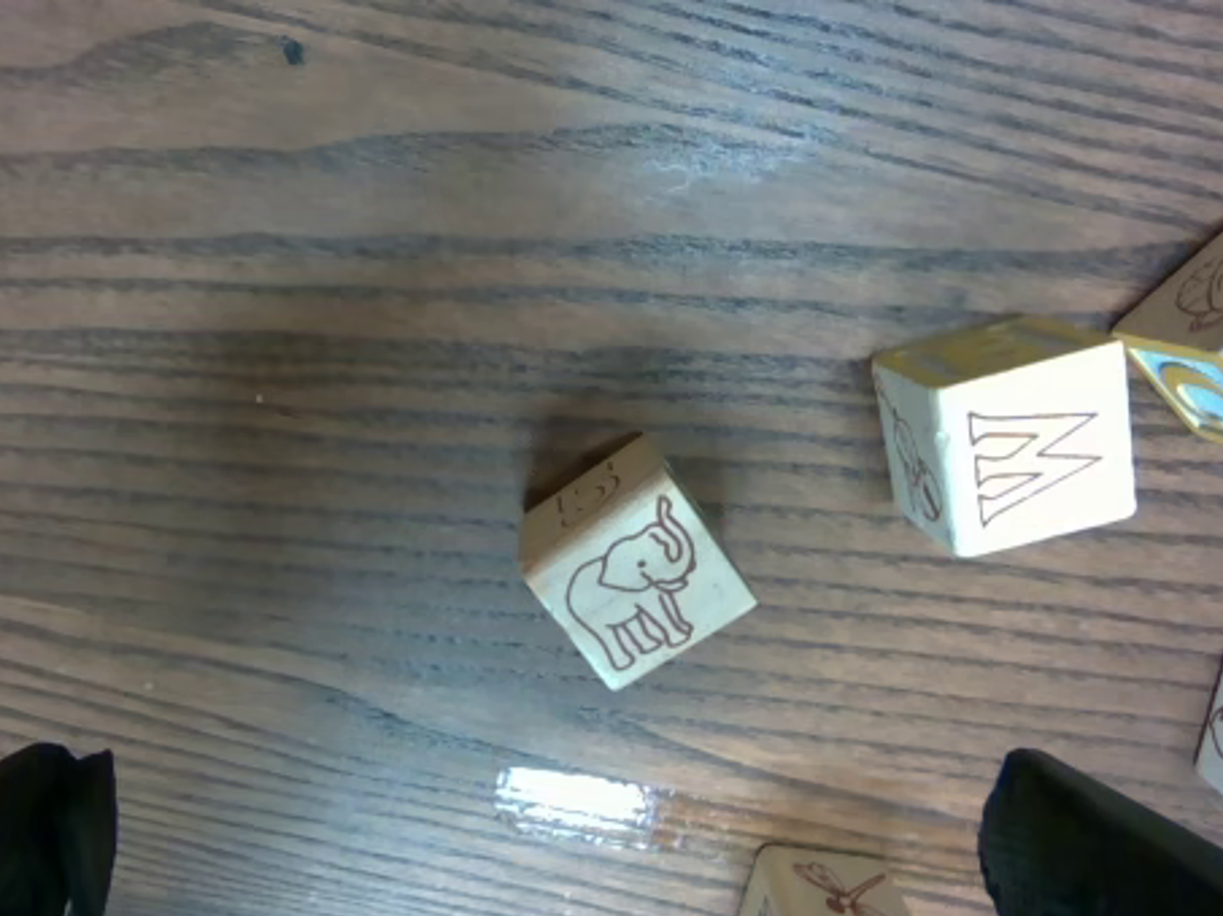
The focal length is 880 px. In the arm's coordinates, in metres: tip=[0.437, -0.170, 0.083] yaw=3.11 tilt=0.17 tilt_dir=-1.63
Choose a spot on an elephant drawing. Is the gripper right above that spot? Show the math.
Elephant drawing: pixel (624, 584)
Where the gripper would land: (510, 561)
Error right in the picture ~ 0.019 m
Error up in the picture ~ 0.002 m
Picture right, in the arm's axes = (cos(yaw), sin(yaw)) = (cos(3.11), sin(3.11)) = (-1.000, 0.032)
Picture up, in the arm's axes = (-sin(yaw), cos(yaw)) = (-0.032, -1.000)
Move = error right * picture right + error up * picture up = 0.019 * (-1.000, 0.032) + 0.002 * (-0.032, -1.000) = (-0.019, -0.001) m
New position = tip + move = (0.437, -0.170) + (-0.019, -0.001) = (0.418, -0.171) m
Distance to move = sqrt((-0.019)**2 + (-0.001)**2) = 0.019 m
Lined up (within 0.02 m)? 0.019 < 0.02, so yes
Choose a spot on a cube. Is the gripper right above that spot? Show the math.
Cube: pixel (1002, 393)
Where the gripper would land: (510, 561)
Error right in the picture ~ 0.078 m
Error up in the picture ~ 0.035 m
Picture right, in the arm's axes = (cos(yaw), sin(yaw)) = (cos(3.11), sin(3.11)) = (-1.000, 0.032)
Picture up, in the arm's axes = (-sin(yaw), cos(yaw)) = (-0.032, -1.000)
Move = error right * picture right + error up * picture up = 0.078 * (-1.000, 0.032) + 0.035 * (-0.032, -1.000) = (-0.079, -0.033) m
New position = tip + move = (0.437, -0.170) + (-0.079, -0.033) = (0.358, -0.203) m
Distance to move = sqrt((-0.079)**2 + (-0.033)**2) = 0.086 m
Lined up (within 0.02 m)? 0.086 >= 0.02, so no
